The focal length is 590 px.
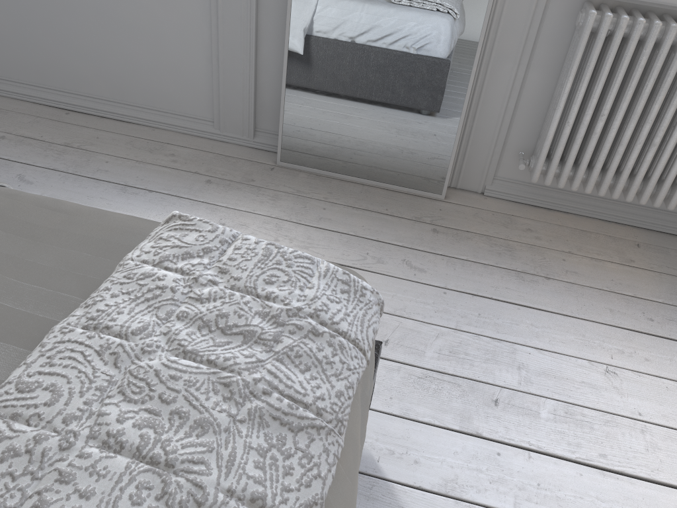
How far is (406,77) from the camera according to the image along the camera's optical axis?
203 cm

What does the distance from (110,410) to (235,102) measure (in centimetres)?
187

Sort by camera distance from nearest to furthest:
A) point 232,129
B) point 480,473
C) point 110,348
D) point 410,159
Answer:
point 110,348 → point 480,473 → point 410,159 → point 232,129

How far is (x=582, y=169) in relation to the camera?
204 cm

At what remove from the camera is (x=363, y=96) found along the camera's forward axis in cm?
210

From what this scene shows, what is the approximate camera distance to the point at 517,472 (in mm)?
1319

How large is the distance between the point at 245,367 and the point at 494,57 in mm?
1654

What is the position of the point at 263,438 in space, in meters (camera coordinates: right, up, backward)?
(-0.08, -0.21, -0.65)

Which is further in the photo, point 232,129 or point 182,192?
point 232,129

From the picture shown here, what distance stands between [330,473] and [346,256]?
1.25 m

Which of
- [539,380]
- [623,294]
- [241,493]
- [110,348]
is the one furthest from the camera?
[623,294]

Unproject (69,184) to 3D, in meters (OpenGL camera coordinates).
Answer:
(-0.94, 0.24, -2.05)

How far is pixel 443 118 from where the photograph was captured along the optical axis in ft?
6.81

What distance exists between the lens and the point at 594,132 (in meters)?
1.96

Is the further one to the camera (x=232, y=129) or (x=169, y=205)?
(x=232, y=129)

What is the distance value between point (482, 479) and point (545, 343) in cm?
51

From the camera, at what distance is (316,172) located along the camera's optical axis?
2296 mm

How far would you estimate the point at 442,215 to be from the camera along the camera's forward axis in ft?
7.03

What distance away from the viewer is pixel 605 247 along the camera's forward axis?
2.09 m

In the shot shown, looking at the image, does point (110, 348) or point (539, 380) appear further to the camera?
point (539, 380)

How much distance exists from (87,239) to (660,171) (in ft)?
6.02

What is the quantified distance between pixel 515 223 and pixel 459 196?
243 mm

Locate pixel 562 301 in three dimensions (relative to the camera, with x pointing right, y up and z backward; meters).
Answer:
(0.69, -0.15, -1.82)
